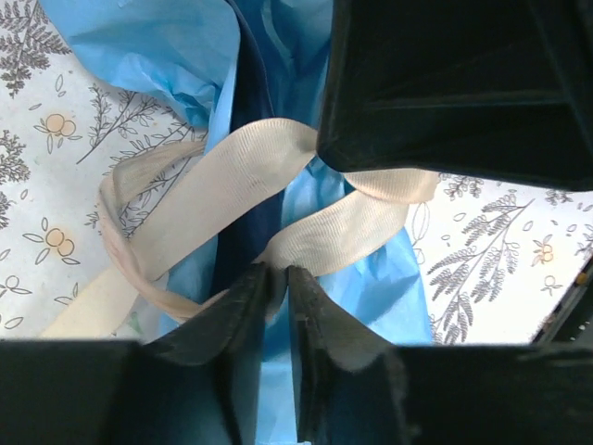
**If I'm looking through this camera, how far away is the spot at 18,420? No need to be exact.**
3 centimeters

**Of the spot at 362,70 and the spot at 282,65, which one is farther from the camera?**
the spot at 282,65

**Estimate depth: the spot at 168,34. No need to be exact.**
14 centimeters

**Is it the spot at 284,20 or the spot at 133,230 that's closer to the camera?**
the spot at 284,20

**At what distance from the camera does the spot at 59,49 appear? No need to be exact.**
21 centimeters

**Give the 3D distance separating the spot at 133,230 and the spot at 362,70. No need to be exact.**
16 centimeters

